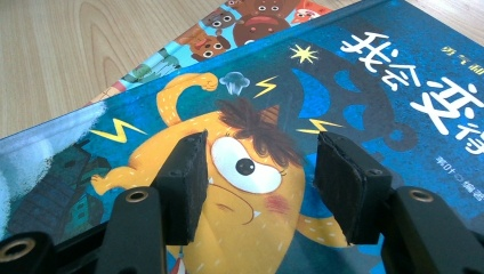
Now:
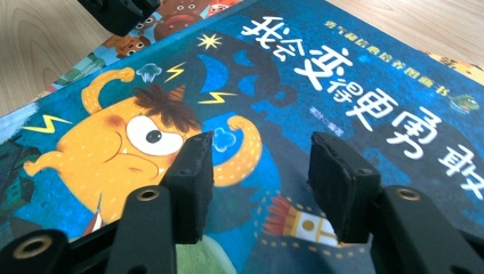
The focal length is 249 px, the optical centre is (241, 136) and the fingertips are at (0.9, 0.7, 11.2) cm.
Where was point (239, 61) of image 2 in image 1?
[341, 83]
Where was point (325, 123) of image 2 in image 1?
[459, 181]
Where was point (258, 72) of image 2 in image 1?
[366, 101]
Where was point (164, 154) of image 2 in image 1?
[260, 192]
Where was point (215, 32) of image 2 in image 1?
[309, 44]
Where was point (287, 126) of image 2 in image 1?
[409, 177]
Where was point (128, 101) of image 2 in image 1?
[212, 115]
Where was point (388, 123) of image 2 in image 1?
out of view
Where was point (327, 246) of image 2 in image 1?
out of view
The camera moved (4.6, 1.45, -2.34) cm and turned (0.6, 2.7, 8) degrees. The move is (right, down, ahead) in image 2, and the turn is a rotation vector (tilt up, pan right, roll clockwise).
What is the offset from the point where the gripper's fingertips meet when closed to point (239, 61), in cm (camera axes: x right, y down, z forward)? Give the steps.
Match in image 1: (341, 83)
Lens distortion: small
With the camera's turn undone = (341, 83) rotated by (-0.6, -2.7, -8) degrees = (319, 74)
Shift in x = 319 − 239 = 80 px
Pixels from centre = 319 − 241 = 78 px
Depth = (focal length × move right − pixels from centre × move ahead) / shift = (249 × 4.6 − 78 × (-2.34)) / 80 = (1145.4 − (-182.52)) / 80 = 1327.92 / 80 = 16.6 cm
Right of the camera = (x − centre x) × depth / focal length = (239 − 241) × 16.6 / 249 = -0.1 cm
Down from the camera = (y − centre y) × depth / focal length = (61 − 136) × 16.6 / 249 = -5.0 cm
From the fingertips = (right, down, depth) − fingertips = (-0.1, -5.0, 16.6) − (0.9, 0.7, 11.2) = (-1.0, -5.7, 5.4) cm
Between the fingers? no
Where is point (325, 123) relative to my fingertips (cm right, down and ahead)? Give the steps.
Match in image 1: (459, 181)
Lens distortion: small
With the camera's turn undone = (459, 181) rotated by (-0.6, -2.7, -8) degrees = (443, 153)
Shift in x = 443 − 325 = 118 px
Pixels from centre = 443 − 241 = 202 px
Depth = (focal length × move right − pixels from centre × move ahead) / shift = (249 × 4.6 − 202 × (-2.34)) / 118 = (1145.4 − (-472.68)) / 118 = 1618.08 / 118 = 13.7 cm
Right of the camera = (x − centre x) × depth / focal length = (325 − 241) × 13.7 / 249 = 4.6 cm
Down from the camera = (y − centre y) × depth / focal length = (123 − 136) × 13.7 / 249 = -0.7 cm
From the fingertips = (right, down, depth) − fingertips = (4.6, -0.7, 13.7) − (0.9, 0.7, 11.2) = (3.7, -1.4, 2.5) cm
Between the fingers? no
